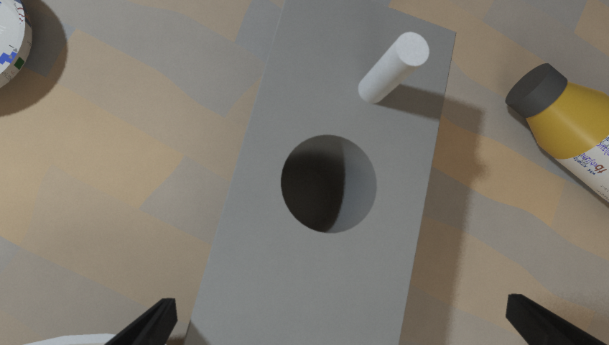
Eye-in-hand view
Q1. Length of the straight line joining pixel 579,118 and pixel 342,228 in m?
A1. 0.157 metres

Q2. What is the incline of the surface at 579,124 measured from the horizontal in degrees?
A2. 44°

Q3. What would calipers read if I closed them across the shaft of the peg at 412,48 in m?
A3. 0.011 metres

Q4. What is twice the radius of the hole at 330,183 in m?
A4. 0.037 metres

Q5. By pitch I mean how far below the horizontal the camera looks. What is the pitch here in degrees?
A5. 76°

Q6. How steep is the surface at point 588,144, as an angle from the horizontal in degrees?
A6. 53°

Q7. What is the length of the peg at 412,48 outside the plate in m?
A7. 0.034 metres

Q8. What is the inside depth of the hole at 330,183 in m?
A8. 0.067 metres

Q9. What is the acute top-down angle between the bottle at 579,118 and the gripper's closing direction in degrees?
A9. 37°

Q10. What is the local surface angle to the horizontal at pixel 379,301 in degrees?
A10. 0°

